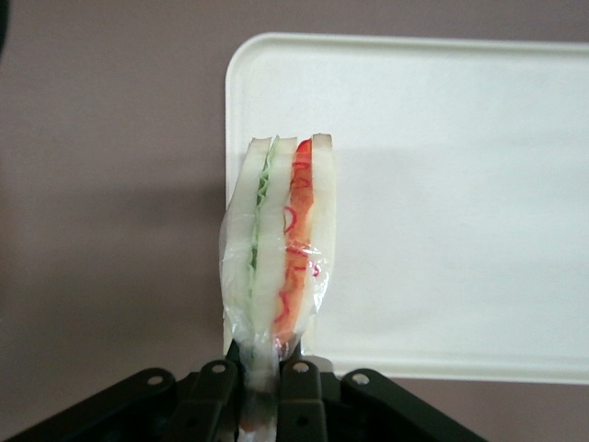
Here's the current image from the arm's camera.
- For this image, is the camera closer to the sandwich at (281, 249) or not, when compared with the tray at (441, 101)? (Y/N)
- Y.
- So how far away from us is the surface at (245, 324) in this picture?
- 0.139 meters.
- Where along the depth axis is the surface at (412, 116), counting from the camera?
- 0.270 meters.
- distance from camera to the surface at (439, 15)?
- 0.257 meters.
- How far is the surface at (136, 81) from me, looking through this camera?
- 0.269 meters.
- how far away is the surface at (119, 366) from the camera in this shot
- 0.322 meters.
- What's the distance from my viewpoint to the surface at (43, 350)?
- 0.319 meters.
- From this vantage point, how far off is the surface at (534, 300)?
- 0.303 meters.
